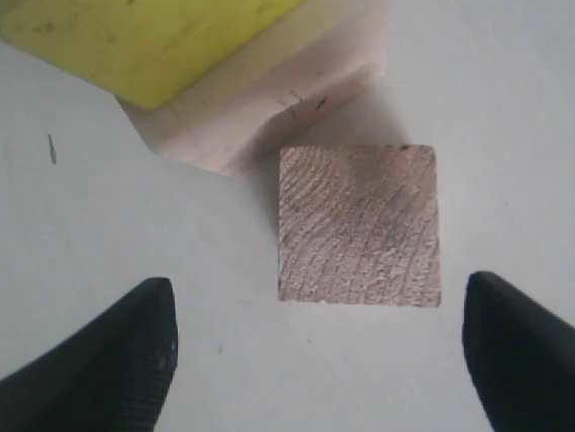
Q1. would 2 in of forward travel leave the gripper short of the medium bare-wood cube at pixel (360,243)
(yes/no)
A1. no

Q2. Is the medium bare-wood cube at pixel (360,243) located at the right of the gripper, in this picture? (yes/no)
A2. yes

